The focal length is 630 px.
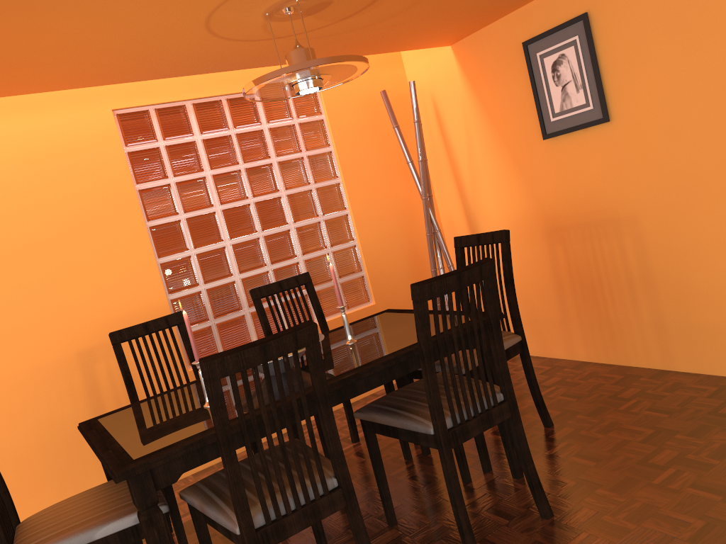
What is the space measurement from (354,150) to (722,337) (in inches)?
78.7

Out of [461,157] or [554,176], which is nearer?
[554,176]

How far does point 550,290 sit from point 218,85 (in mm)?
1944

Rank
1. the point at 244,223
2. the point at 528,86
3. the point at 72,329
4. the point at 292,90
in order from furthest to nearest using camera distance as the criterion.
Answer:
the point at 244,223 > the point at 528,86 > the point at 72,329 > the point at 292,90

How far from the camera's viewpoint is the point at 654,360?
2787 millimetres

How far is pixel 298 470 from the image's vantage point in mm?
1486

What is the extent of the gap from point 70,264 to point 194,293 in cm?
56

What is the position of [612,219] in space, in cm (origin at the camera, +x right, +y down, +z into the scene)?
(110, -23, 277)

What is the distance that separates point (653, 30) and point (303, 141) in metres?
1.72

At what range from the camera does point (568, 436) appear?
2352mm

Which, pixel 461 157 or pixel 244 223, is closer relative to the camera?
pixel 244 223

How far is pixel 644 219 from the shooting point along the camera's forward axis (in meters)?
2.64

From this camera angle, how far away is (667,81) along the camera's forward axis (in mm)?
2401

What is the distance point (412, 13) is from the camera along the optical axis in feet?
8.23

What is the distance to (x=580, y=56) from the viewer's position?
8.73 ft

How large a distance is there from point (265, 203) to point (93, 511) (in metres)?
1.84

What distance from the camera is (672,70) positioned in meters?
2.37

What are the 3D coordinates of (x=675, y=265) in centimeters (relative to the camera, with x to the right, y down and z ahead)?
(128, -3, 258)

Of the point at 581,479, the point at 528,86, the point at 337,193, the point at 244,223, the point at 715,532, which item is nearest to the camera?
the point at 715,532

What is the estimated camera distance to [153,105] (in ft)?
9.66

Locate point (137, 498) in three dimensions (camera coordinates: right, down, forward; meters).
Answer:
(-0.53, 0.54, 1.49)

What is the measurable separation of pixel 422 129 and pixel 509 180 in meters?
0.71

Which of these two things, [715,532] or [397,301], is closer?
[715,532]
